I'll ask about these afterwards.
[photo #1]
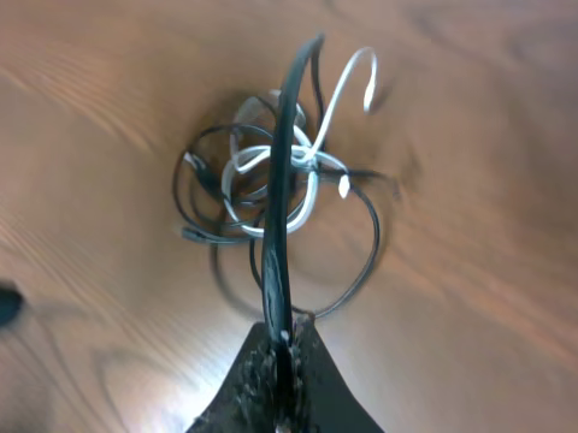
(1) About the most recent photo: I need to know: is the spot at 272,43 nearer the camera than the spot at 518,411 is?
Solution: No
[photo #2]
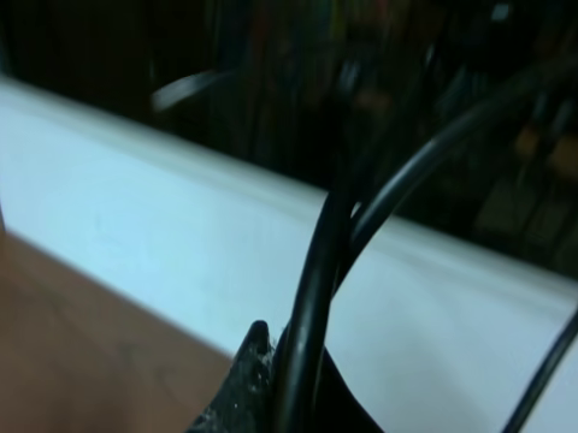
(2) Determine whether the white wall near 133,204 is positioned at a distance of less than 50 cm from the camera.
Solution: No
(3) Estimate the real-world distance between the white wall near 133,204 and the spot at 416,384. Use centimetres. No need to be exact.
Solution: 58
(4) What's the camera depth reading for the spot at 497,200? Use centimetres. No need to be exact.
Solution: 54
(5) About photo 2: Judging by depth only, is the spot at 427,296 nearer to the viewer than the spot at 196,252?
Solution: Yes
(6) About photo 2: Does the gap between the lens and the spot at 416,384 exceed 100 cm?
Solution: No
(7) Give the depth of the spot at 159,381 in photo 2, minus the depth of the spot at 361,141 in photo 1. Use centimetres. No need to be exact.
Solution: 30
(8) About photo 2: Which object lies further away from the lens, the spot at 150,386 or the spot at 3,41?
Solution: spot at 3,41
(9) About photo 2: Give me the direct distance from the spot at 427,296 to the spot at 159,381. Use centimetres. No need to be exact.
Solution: 49
